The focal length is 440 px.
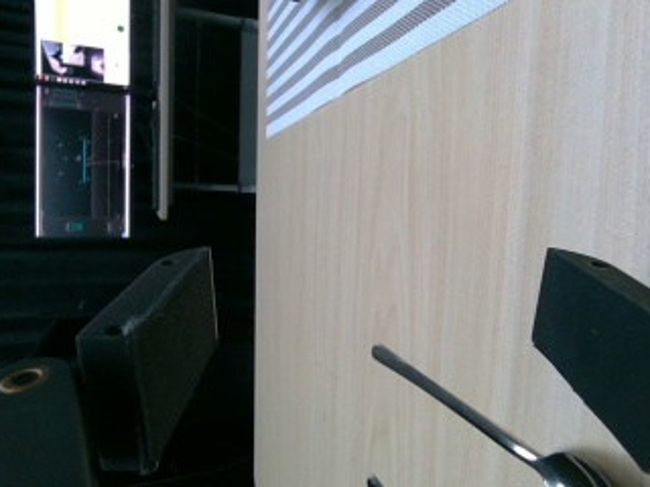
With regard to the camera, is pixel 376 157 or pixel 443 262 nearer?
pixel 443 262

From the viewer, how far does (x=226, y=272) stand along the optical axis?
223.4 centimetres

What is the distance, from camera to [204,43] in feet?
6.802

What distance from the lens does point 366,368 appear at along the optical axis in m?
0.307

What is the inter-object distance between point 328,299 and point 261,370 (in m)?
0.275

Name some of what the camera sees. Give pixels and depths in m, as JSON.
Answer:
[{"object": "lit screen", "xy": [82, 122], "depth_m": 1.891}]

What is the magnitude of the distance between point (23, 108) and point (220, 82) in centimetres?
83.8

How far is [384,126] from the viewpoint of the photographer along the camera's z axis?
0.279 metres

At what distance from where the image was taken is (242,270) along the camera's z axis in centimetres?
225.1

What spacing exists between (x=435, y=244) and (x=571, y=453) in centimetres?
11.1

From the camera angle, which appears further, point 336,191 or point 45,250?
point 45,250

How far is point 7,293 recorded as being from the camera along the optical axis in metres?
1.975

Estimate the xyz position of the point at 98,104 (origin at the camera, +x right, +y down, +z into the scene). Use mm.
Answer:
(-965, -594, 1901)

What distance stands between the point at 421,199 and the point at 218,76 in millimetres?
2093

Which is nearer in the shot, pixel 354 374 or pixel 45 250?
pixel 354 374

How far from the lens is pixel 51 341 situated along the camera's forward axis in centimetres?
155.5

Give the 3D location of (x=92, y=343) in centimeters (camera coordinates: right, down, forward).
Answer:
(-3.4, 1.5, 6.6)

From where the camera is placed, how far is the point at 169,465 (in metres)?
1.439
